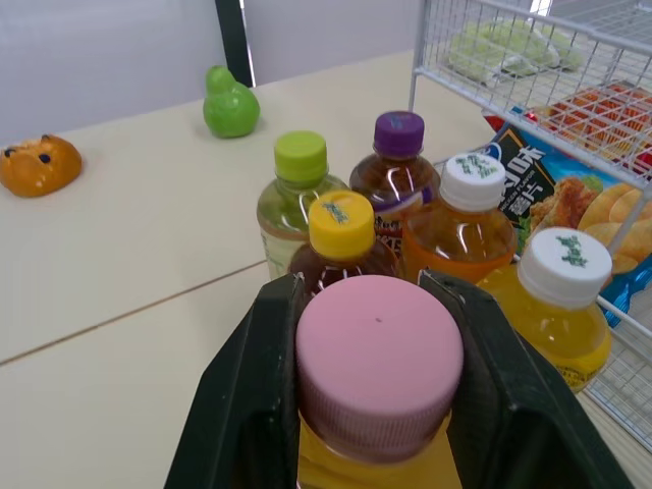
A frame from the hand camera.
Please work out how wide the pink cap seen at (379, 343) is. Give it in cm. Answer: Maybe 2.8 centimeters.
